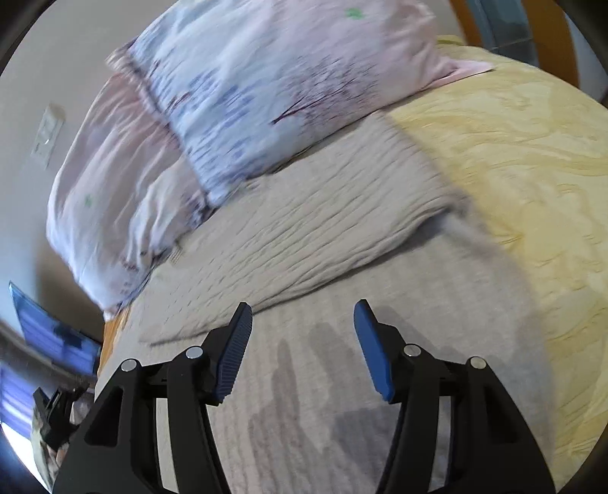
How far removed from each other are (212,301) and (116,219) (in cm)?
28.6

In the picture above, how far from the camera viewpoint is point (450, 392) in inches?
2.31

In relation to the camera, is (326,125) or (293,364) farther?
(326,125)

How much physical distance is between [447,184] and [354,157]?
0.111m

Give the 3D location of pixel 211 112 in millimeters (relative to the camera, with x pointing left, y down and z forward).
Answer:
(118, -173, 246)

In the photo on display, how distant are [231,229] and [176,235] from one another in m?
0.146

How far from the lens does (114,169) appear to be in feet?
0.922

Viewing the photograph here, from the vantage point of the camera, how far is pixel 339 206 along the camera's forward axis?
190 mm

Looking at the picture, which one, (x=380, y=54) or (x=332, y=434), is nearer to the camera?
(x=332, y=434)

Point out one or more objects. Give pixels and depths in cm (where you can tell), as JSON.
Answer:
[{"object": "yellow spread", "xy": [524, 160]}, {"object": "beige cloth", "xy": [327, 232], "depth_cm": 18.2}]

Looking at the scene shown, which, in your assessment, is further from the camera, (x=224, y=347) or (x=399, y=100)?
(x=399, y=100)

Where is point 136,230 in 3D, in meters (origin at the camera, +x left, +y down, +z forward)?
(0.302, -0.030, 0.345)

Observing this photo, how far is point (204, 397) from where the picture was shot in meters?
0.060

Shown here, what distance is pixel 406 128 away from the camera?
20.5cm

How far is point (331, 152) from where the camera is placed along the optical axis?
0.238 metres

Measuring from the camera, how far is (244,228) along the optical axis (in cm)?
26.5

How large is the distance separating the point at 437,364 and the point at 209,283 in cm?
24.2

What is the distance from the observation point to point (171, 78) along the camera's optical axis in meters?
0.231
